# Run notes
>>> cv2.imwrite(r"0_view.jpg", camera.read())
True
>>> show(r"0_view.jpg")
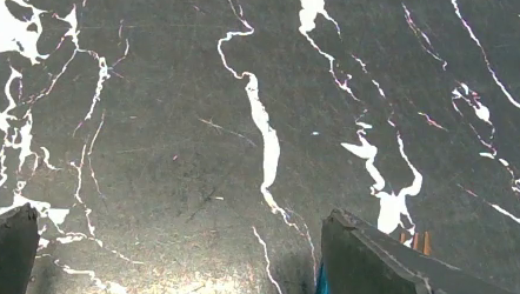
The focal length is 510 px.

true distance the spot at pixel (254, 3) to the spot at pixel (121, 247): 11.8 centimeters
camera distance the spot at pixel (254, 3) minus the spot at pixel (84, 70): 3.0 centimeters
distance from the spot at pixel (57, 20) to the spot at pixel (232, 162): 9.2 centimeters
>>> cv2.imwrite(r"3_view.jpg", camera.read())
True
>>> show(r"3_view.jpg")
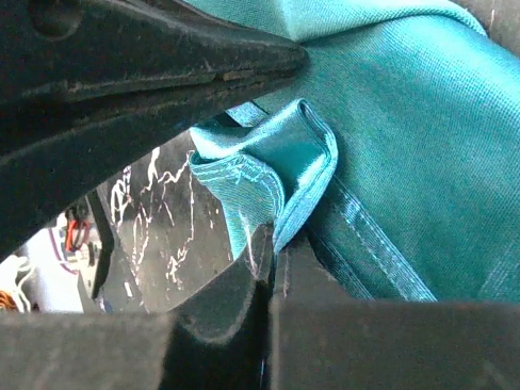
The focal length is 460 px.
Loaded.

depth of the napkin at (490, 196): 8.9 centimeters
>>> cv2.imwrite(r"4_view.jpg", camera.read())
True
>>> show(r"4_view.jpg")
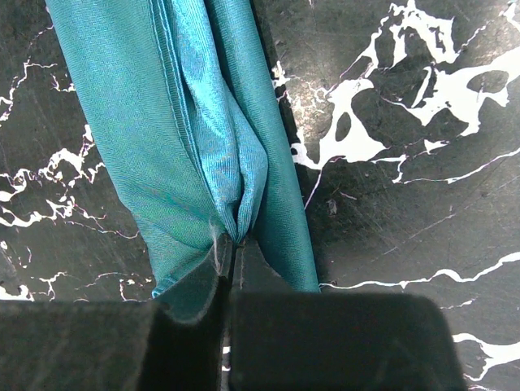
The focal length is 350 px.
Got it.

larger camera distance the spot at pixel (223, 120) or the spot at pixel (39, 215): the spot at pixel (39, 215)
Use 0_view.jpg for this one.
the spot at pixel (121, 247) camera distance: 16.8 centimeters
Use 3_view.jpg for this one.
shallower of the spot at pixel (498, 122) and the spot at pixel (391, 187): the spot at pixel (498, 122)
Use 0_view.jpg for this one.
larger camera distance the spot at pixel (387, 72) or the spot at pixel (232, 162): the spot at pixel (387, 72)
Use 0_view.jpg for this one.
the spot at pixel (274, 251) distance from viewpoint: 17.9 centimeters
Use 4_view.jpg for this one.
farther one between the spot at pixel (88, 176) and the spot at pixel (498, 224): the spot at pixel (88, 176)
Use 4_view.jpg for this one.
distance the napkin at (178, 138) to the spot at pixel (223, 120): 2.4 centimeters
